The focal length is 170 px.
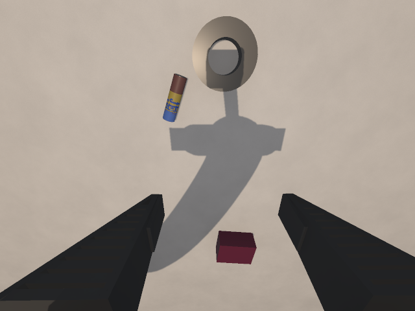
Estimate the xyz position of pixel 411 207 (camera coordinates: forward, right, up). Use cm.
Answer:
(27.9, 32.8, -8.4)

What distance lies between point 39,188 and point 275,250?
404 mm

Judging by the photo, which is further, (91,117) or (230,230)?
(230,230)

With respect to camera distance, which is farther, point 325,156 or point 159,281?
point 159,281

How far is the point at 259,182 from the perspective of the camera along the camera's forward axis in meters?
0.255

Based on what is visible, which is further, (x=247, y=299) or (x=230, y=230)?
(x=247, y=299)

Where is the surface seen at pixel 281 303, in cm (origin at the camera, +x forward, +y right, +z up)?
(41.7, 17.8, -35.6)

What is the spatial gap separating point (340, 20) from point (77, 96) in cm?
28.6

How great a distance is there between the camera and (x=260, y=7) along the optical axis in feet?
0.534

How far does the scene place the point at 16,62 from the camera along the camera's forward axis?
183 millimetres

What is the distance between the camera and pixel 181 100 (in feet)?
0.661

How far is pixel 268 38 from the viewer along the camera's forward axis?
174 mm

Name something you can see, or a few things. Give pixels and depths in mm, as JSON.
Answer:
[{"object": "battery", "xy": [174, 97], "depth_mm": 186}, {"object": "block", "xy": [235, 247], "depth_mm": 278}]

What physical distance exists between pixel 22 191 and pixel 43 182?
0.139 ft

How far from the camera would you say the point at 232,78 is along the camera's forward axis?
17.3 centimetres

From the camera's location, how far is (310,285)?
0.383m

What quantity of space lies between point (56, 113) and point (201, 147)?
17.8 centimetres

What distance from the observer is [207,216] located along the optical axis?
0.286 metres
